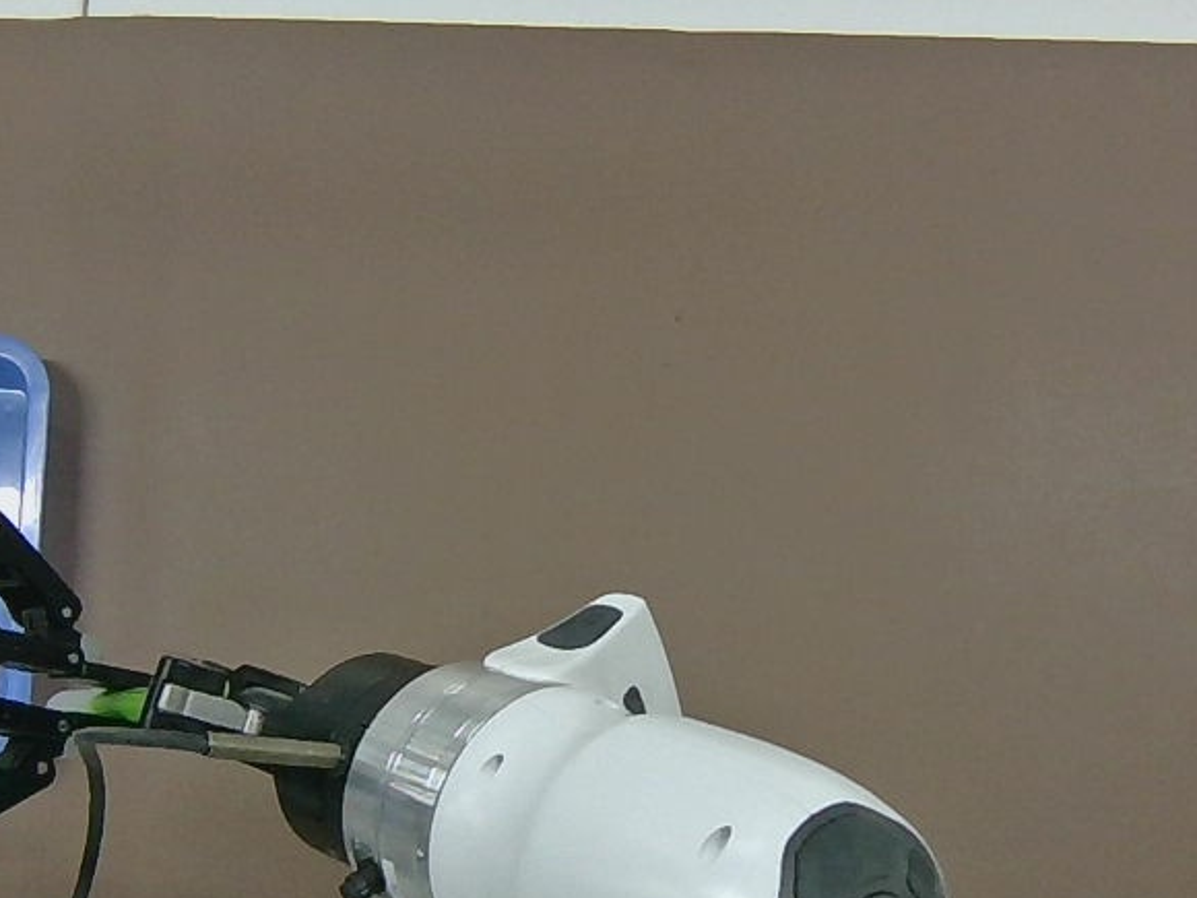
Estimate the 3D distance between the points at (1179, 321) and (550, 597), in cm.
44.4
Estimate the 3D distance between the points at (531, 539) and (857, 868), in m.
0.561
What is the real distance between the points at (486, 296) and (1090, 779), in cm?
48.7
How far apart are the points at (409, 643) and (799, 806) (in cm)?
55.7
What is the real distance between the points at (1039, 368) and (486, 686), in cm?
57.0
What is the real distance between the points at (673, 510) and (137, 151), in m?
0.424
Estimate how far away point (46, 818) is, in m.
0.850
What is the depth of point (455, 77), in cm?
92.7
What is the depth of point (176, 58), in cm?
92.6
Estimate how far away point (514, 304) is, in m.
0.911
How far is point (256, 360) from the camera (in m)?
0.897
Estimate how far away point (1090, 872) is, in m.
0.861
